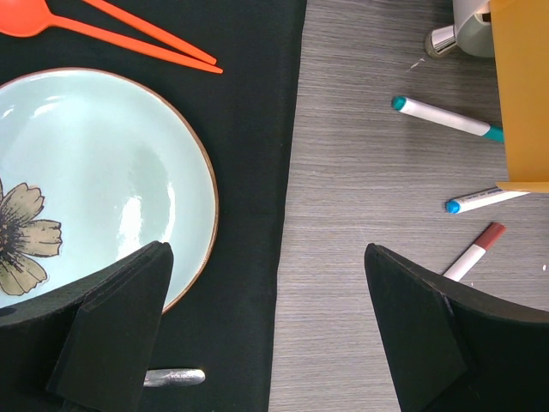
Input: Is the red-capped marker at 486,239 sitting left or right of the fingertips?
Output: right
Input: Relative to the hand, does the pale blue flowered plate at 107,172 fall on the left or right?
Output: left
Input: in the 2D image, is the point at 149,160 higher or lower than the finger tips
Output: higher
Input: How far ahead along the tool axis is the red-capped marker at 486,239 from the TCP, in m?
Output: about 0.095 m
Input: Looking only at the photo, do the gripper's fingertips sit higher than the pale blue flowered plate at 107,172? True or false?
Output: false
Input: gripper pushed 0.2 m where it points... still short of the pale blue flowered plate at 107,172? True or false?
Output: false
